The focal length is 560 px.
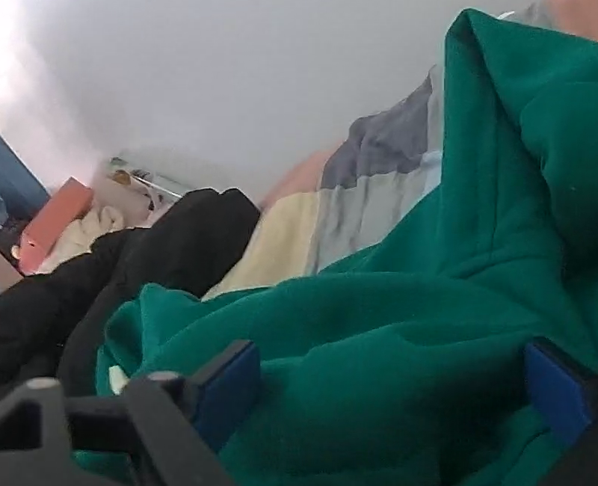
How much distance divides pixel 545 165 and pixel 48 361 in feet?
2.311

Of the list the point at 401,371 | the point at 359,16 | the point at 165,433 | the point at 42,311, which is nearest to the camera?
the point at 165,433

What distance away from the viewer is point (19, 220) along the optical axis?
6.165 feet

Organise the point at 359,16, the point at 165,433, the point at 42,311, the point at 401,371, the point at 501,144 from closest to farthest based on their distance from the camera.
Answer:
1. the point at 165,433
2. the point at 401,371
3. the point at 501,144
4. the point at 42,311
5. the point at 359,16

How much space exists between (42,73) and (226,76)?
0.799 m

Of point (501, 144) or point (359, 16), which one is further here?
point (359, 16)

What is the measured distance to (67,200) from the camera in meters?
1.950

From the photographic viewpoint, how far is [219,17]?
1.711 m

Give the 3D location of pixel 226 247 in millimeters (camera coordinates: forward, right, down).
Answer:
(738, -98, 7)

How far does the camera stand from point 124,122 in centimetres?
200.2

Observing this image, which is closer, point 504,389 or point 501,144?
point 504,389

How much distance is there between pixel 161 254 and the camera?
29.04 inches

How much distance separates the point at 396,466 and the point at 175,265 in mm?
630

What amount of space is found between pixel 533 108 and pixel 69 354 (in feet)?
2.139

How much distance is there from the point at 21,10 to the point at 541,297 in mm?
2237

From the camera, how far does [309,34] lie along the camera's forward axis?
1.695m

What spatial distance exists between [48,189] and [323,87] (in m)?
1.297

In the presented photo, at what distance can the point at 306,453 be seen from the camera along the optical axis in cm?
12.8

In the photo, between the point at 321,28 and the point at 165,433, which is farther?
the point at 321,28

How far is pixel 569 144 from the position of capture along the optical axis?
13.7 cm

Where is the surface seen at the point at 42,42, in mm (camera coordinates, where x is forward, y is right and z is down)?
(1876, -1021, -752)

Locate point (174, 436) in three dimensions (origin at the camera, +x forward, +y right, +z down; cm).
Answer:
(7.9, -2.0, 2.9)

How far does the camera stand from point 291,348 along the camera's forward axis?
15.4cm
